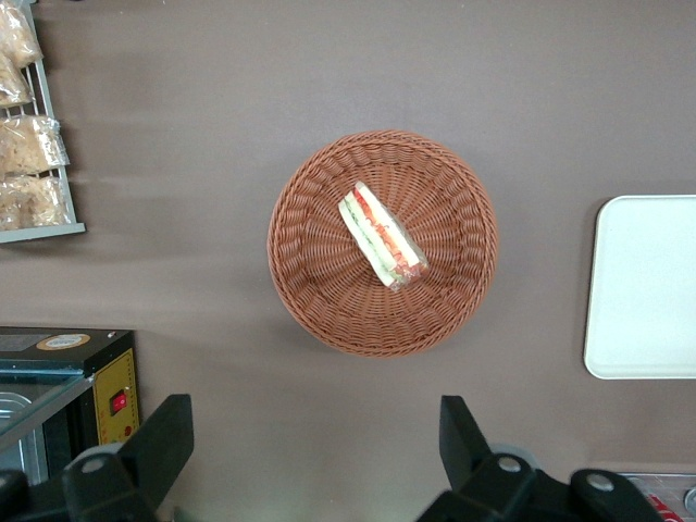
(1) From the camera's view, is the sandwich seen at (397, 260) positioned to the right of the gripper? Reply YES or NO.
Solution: YES
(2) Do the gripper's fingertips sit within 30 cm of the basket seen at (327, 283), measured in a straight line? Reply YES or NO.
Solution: NO
